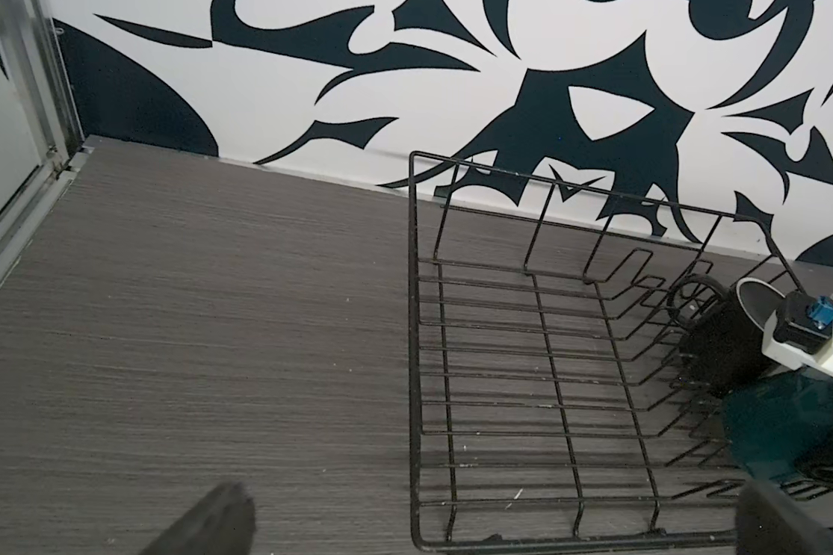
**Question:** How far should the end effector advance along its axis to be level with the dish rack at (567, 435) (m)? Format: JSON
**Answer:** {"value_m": 0.270}

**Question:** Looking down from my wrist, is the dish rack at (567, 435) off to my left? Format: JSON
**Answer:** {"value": false}

